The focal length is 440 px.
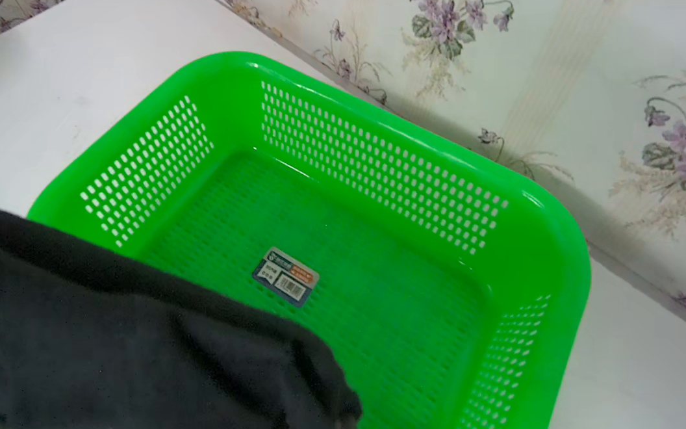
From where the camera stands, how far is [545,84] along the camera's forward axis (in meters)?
0.40

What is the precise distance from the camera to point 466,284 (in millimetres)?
408

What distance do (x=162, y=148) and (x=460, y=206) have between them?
0.883 feet

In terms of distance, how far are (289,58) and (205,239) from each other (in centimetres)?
25.8

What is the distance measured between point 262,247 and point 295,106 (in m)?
0.13

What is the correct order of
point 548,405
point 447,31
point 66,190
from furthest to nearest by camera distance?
1. point 447,31
2. point 66,190
3. point 548,405

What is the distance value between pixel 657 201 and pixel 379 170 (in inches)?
9.25

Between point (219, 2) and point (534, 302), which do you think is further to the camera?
point (219, 2)

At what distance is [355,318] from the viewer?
1.258 feet

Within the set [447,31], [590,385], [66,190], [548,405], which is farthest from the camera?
[447,31]

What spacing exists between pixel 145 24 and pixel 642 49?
559mm

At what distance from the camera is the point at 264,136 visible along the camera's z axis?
0.45 meters

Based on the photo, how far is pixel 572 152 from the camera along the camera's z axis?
1.385 ft

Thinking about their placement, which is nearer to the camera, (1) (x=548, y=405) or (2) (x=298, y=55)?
(1) (x=548, y=405)

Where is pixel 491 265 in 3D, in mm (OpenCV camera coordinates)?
(126, 39, 394)

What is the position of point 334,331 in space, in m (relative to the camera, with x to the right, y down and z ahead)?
(-0.008, 0.091, 0.375)

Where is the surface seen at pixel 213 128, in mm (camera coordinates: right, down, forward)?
(-132, -82, 429)

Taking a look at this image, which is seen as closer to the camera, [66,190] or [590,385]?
[66,190]

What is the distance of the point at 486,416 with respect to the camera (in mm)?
304

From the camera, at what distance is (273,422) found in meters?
0.11

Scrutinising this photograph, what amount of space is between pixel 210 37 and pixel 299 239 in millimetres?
314

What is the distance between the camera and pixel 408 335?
38.1 centimetres

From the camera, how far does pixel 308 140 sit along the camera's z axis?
0.42 metres
